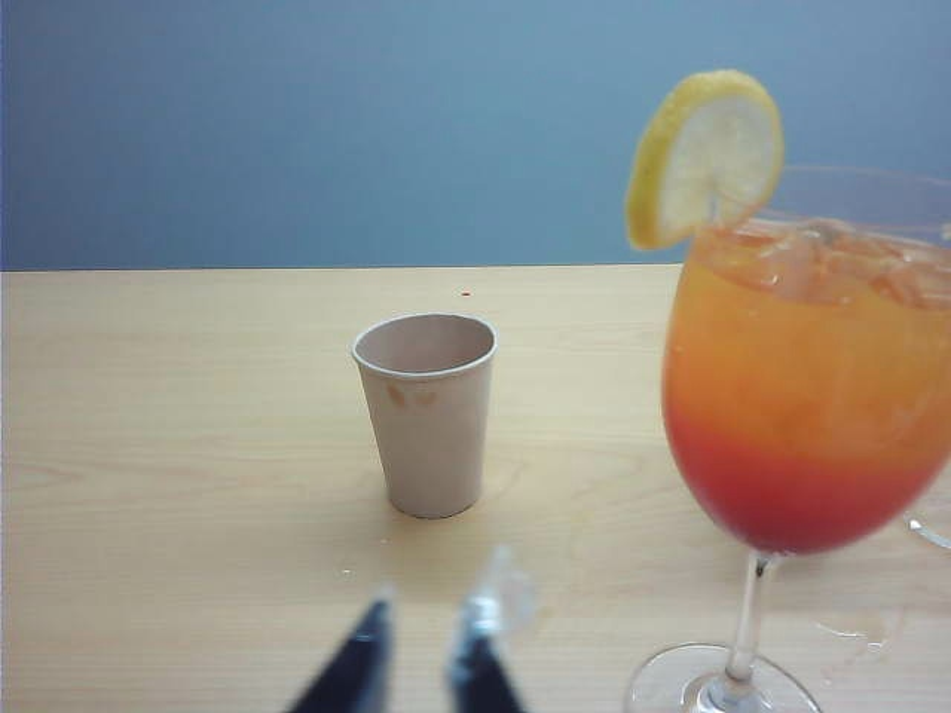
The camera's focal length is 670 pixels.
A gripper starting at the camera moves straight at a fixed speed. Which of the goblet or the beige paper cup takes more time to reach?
the beige paper cup

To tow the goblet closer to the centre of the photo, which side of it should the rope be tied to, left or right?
left

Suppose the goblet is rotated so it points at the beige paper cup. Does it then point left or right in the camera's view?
left

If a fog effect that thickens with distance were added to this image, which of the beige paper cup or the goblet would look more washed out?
the beige paper cup

